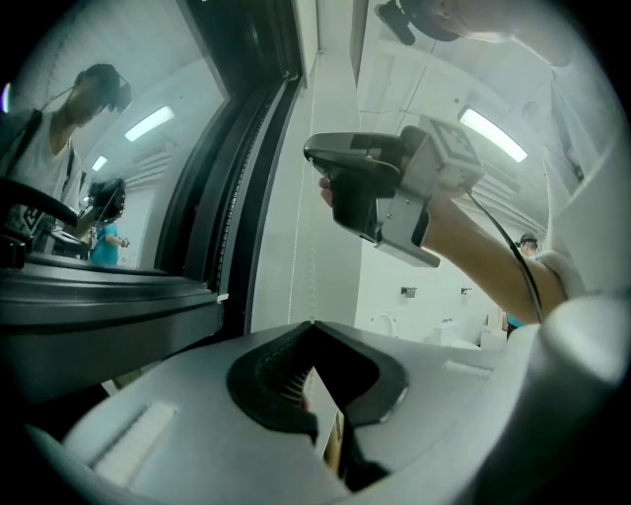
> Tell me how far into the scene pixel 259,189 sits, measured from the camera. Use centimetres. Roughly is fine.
approx. 31 centimetres
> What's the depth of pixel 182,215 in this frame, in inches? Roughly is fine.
approx. 10 inches
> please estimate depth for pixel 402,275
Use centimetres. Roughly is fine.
approx. 189 centimetres
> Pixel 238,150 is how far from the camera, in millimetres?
approx. 278 millimetres
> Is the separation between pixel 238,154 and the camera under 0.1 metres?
no
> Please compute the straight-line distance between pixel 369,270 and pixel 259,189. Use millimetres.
approx. 1883 millimetres
